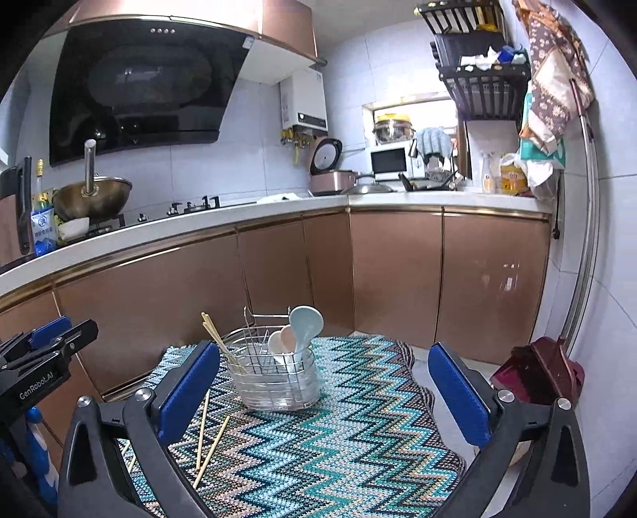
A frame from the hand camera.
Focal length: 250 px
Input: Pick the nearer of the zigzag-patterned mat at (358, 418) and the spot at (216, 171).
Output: zigzag-patterned mat at (358, 418)
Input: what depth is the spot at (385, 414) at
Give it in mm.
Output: 345
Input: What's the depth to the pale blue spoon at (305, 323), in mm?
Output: 351
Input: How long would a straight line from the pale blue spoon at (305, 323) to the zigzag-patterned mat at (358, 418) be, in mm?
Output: 183
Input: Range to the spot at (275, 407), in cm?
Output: 36.7
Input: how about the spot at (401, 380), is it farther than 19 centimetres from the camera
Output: Yes
